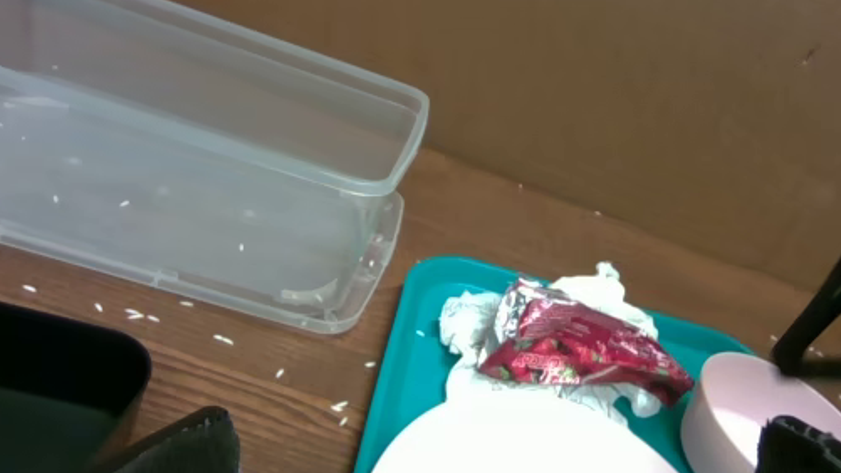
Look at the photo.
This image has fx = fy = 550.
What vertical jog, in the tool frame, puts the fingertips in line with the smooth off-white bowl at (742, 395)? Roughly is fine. 15 cm down
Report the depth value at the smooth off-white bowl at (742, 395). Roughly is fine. approximately 33 cm
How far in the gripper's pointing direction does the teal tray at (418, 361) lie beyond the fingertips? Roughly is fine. approximately 20 cm
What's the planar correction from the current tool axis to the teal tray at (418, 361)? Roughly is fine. 5 cm to the left, 14 cm down
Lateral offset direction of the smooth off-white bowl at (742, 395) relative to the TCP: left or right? right
